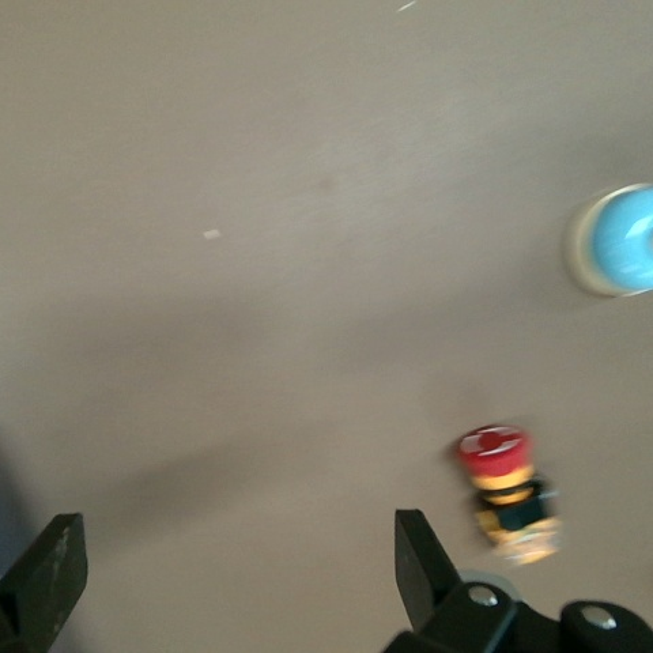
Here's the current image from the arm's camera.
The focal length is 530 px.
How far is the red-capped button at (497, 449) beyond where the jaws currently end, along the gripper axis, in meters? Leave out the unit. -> 0.135
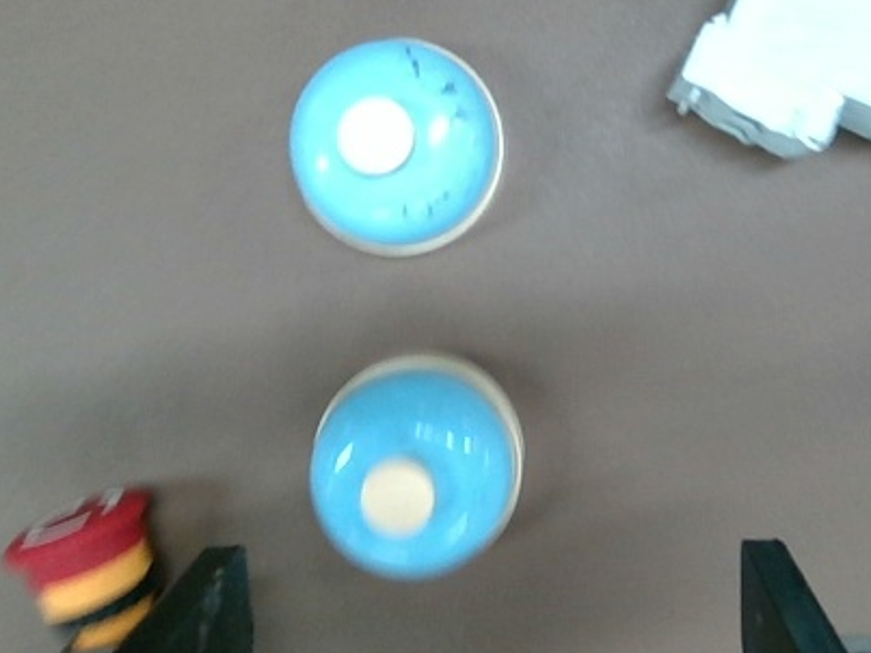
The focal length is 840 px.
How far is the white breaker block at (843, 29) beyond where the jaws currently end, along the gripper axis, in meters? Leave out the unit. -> 0.072
